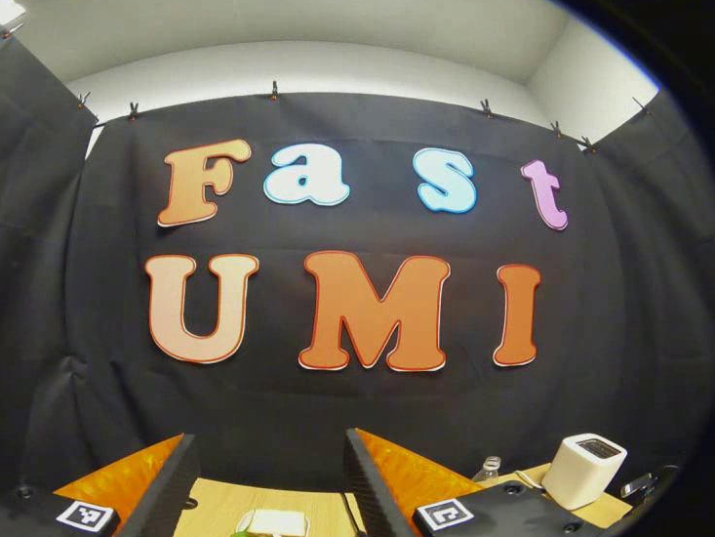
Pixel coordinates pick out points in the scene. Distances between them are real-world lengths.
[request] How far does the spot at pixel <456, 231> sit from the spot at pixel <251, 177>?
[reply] Close to 548 mm.
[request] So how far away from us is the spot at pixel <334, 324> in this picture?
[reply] Depth: 694 mm.
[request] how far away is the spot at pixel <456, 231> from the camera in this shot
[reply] It's roughly 761 mm from the lens.
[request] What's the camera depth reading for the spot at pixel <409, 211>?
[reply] The spot at pixel <409, 211> sits about 764 mm away.
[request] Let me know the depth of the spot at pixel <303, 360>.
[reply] Somewhere near 673 mm.
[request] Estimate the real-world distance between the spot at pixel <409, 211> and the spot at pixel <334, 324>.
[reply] Around 361 mm.
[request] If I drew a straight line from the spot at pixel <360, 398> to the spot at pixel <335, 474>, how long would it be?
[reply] Somewhere around 251 mm.
